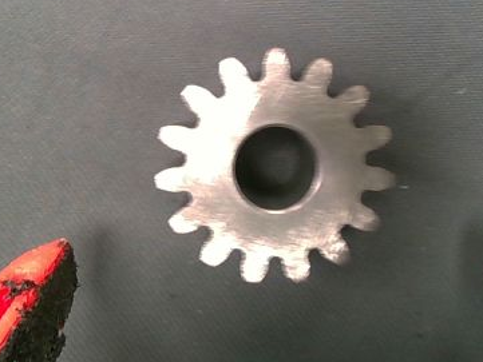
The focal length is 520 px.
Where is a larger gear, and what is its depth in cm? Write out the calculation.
Location: (284, 234)
Edge pixels: (274, 48), (274, 257)
Size in the image = 257 - 48 = 209 px
Actual size ≈ 4.5 cm
Depth = focal length · actual size / size in the image = 520 · 4.5 / 209 = 11.2 cm
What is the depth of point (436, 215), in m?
0.119
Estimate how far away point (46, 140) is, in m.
0.117
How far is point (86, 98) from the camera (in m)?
0.116
